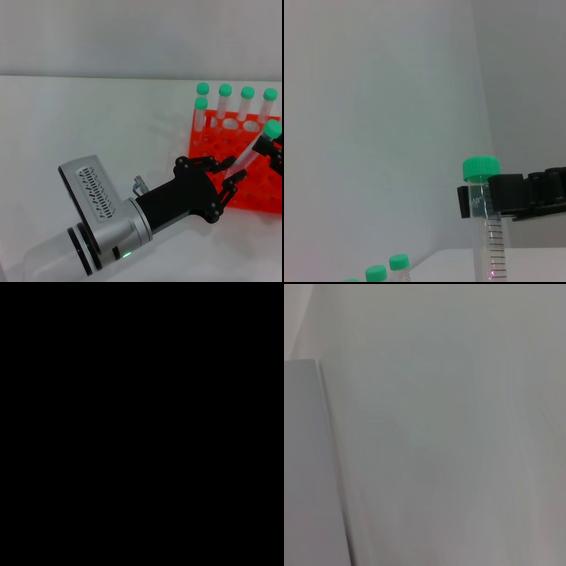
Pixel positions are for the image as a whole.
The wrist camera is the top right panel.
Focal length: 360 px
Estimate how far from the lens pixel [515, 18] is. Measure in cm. 90.2 centimeters
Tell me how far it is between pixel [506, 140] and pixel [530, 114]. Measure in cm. 8.9 centimeters
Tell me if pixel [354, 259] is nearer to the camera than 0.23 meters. no
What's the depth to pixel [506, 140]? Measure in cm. 92.9 centimeters
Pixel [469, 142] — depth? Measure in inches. 36.3 inches
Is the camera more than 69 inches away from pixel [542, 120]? no
